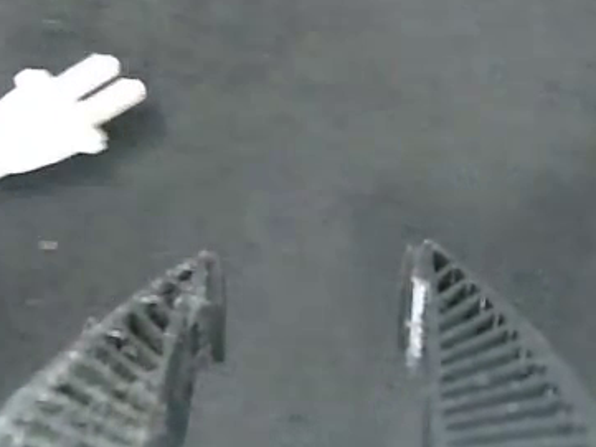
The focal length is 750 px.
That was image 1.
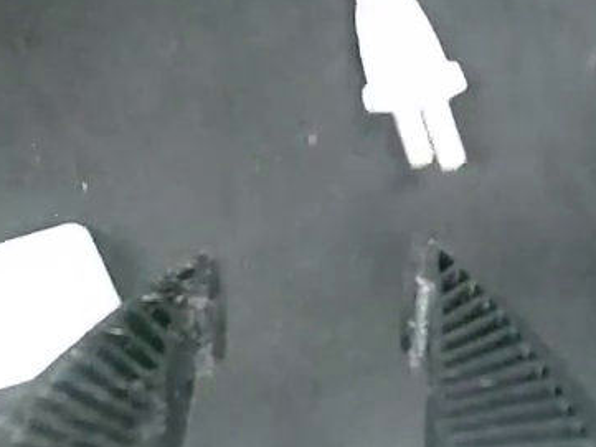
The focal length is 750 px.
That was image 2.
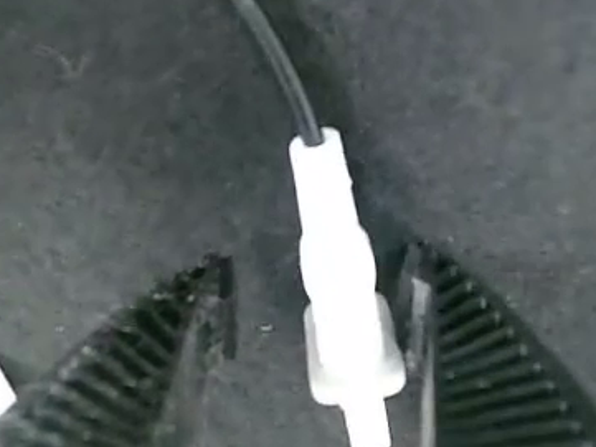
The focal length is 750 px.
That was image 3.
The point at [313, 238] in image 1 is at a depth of 0.184m.
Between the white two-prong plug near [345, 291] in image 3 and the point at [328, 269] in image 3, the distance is 0.004m.
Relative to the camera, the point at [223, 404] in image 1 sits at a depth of 0.183m.
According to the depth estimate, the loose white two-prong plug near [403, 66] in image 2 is 0.163m from the camera.
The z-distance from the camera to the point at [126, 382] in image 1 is 0.099m.
